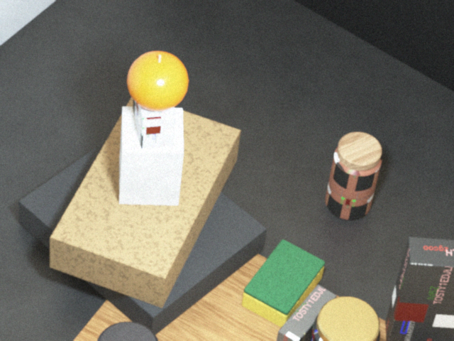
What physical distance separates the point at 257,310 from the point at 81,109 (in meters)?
0.406

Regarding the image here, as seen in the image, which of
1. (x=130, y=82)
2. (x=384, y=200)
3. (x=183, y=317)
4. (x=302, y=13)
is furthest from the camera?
(x=302, y=13)

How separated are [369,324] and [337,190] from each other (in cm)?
25.6

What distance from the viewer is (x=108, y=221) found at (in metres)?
2.035

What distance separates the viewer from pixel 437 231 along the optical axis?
7.255ft

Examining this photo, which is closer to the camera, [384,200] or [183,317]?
[183,317]

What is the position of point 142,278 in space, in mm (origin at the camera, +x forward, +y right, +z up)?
(2004, -102, -129)

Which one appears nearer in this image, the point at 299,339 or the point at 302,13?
the point at 299,339

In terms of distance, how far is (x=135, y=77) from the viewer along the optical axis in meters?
1.914

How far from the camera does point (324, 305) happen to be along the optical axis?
6.506 ft

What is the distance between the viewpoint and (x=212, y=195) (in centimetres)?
210.8

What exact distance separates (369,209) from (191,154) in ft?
0.861

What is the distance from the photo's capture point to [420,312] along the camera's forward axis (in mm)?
2020

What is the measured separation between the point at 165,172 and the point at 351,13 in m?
0.526

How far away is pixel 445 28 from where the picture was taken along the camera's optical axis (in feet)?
7.581

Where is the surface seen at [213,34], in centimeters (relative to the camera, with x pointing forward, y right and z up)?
(241.0, -1.9, 19.6)

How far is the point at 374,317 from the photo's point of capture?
1.977 metres
